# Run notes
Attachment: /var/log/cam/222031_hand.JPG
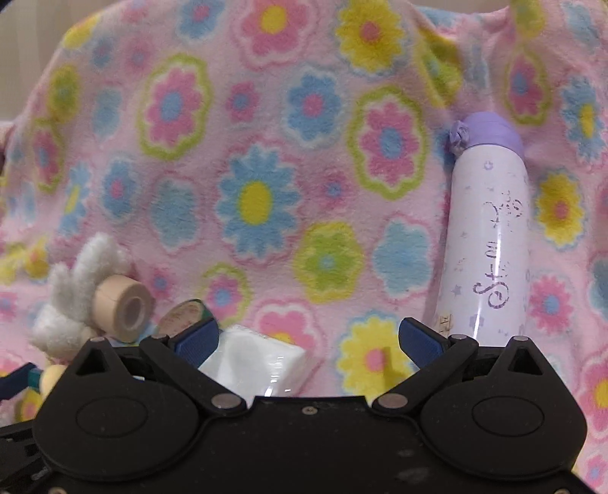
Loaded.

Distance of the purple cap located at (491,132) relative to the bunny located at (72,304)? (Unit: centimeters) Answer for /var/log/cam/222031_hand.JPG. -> 33.6
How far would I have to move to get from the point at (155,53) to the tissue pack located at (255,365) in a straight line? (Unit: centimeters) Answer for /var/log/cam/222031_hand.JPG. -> 23.9
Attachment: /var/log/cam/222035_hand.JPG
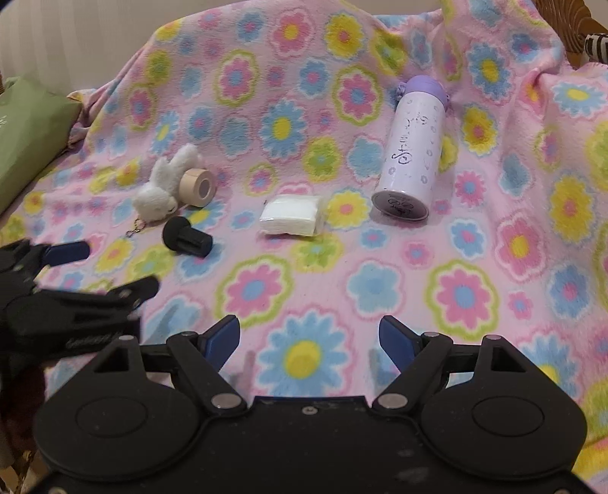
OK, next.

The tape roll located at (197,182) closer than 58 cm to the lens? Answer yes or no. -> Yes
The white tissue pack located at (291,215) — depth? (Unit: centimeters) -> 27.9
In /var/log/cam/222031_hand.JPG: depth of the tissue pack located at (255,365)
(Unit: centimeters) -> 15.1
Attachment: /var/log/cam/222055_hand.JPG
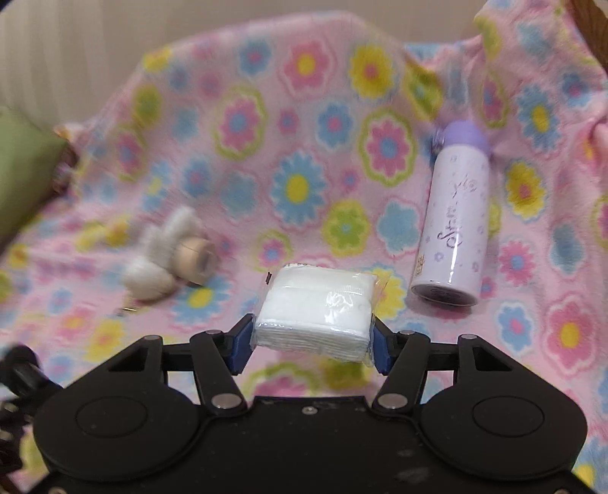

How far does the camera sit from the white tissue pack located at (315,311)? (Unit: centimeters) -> 12.3
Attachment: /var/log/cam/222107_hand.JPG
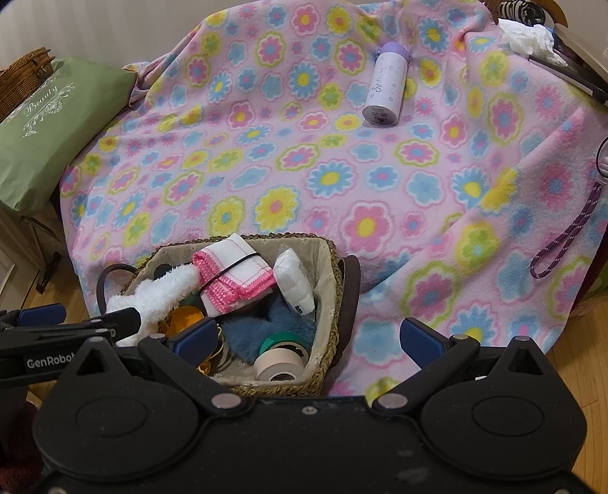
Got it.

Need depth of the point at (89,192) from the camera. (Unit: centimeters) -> 45.3
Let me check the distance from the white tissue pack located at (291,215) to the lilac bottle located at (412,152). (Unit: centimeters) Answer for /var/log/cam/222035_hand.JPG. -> 13.8
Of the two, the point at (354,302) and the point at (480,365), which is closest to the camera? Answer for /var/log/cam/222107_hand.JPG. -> point at (480,365)
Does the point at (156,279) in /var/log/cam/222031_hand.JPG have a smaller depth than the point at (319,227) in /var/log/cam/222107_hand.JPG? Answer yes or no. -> Yes
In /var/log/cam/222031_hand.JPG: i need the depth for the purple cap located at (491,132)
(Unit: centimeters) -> 16.8
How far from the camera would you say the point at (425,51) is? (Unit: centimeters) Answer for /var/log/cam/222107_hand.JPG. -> 41.1
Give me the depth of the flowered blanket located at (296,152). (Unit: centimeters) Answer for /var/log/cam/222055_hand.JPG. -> 28.7
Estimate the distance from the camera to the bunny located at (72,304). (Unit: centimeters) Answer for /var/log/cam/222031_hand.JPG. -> 15.1
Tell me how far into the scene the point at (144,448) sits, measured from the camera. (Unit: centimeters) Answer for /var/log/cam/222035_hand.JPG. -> 3.7
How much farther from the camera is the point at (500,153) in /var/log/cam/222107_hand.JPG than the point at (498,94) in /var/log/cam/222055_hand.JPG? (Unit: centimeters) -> 5.0
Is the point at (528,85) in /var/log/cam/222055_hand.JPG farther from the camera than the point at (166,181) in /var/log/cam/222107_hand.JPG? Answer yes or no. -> No
